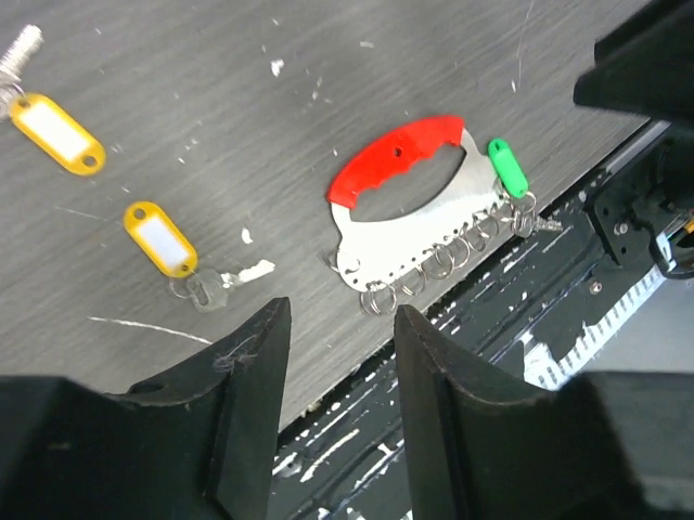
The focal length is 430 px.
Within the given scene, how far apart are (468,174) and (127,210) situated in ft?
0.752

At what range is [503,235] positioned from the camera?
1.084ft

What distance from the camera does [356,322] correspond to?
289 millimetres

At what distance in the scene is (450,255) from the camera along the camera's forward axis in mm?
312

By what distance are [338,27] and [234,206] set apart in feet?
0.445

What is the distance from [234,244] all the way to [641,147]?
36.8 cm

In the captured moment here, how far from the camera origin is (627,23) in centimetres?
18.6

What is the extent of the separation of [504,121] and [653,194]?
162mm

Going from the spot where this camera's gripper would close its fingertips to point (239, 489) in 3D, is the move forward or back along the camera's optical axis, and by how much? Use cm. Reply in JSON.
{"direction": "back", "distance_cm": 6.9}

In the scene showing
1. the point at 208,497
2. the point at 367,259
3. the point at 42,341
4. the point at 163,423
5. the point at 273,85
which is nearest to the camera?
the point at 163,423

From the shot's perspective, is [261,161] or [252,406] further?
[261,161]

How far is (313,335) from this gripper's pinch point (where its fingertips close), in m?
0.134

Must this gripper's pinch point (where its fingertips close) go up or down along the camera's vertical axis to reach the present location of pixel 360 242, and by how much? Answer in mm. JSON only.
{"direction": "up", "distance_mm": 30}

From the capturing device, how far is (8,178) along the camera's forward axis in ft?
0.709

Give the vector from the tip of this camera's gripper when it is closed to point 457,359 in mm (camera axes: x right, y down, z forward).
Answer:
(26, 4, -57)

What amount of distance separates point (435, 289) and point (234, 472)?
250mm

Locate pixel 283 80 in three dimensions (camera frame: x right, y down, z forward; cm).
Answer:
(-4.0, -11.3, 26.4)

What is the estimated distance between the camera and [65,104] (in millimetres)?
223

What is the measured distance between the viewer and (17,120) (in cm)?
21.3

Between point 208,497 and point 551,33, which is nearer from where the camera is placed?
point 208,497

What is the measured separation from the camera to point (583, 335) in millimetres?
359

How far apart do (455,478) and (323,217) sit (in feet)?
0.730

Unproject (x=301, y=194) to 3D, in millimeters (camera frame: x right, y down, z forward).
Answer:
(-29, -43, 272)

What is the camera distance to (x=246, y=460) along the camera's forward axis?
0.084 m

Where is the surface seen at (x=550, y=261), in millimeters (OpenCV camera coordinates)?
(167, 0, 347)

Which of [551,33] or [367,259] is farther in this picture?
[551,33]

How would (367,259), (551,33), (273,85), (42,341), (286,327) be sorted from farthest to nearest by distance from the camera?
1. (551,33)
2. (367,259)
3. (273,85)
4. (42,341)
5. (286,327)
